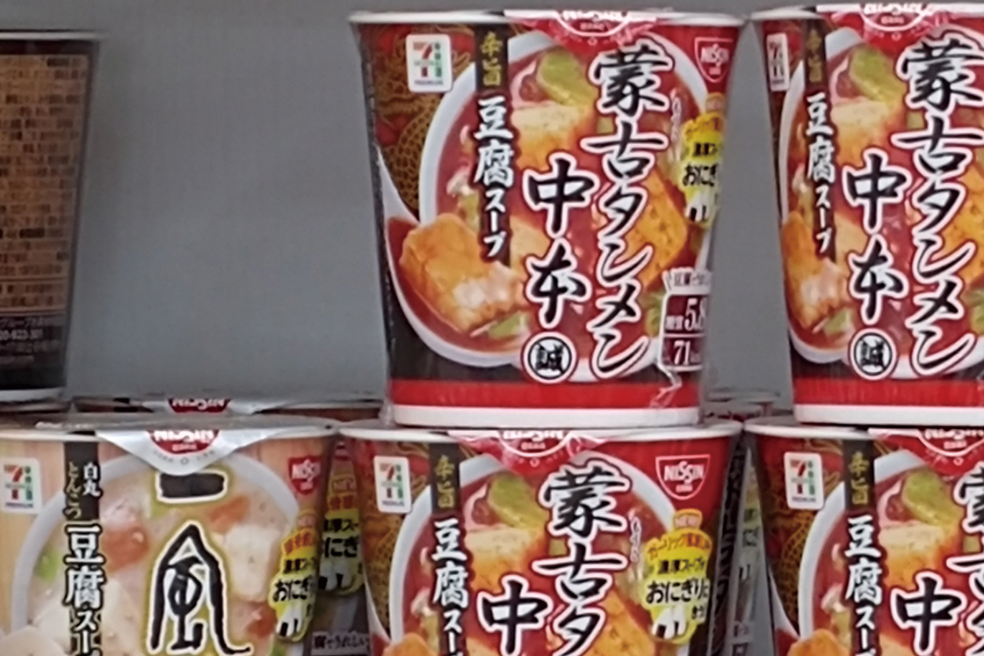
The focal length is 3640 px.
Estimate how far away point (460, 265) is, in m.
0.991
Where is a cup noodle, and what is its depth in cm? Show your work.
Location: (547, 210)
Edge pixels: (544, 425), (547, 13)
Span in the image = √((547 − 544)² + (425 − 13)²) = 412 px
Physical span ≈ 11.2 cm
Distance = focal length × physical span ÷ span in the image = 3640 × 11.2 ÷ 412 = 99.0 cm
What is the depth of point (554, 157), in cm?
99.1
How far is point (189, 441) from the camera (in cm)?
98.4
